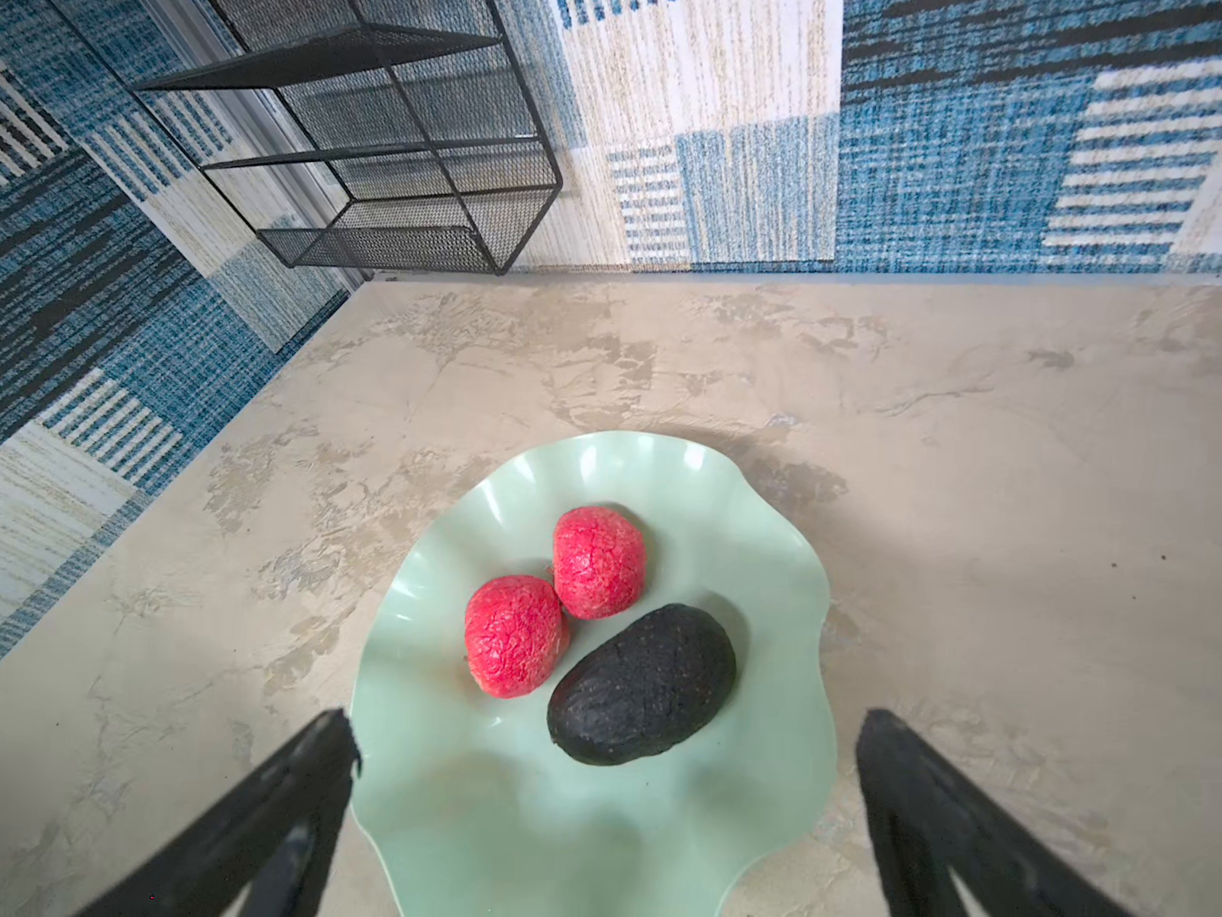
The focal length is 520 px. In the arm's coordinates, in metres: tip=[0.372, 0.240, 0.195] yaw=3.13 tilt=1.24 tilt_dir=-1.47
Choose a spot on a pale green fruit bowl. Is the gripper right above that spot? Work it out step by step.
Pale green fruit bowl: pixel (504, 829)
Going straight down, the gripper lands at: (710, 856)
Gap right in the picture ≈ -0.098 m
Gap up in the picture ≈ 0.018 m
Picture right, in the arm's axes = (cos(yaw), sin(yaw)) = (cos(3.13), sin(3.13)) = (-1.000, 0.012)
Picture up, in the arm's axes = (-sin(yaw), cos(yaw)) = (-0.012, -1.000)
Move = gap right · picture right + gap up · picture up = -0.098 · (-1.000, 0.012) + 0.018 · (-0.012, -1.000) = (0.098, -0.019) m
Target = tip + move = (0.372, 0.240) + (0.098, -0.019) = (0.470, 0.221) m
Length of the move = √(0.098² + (-0.019)²) = 0.100 m
Lined up (within 0.02 m)? 0.100 ≥ 0.02, so no
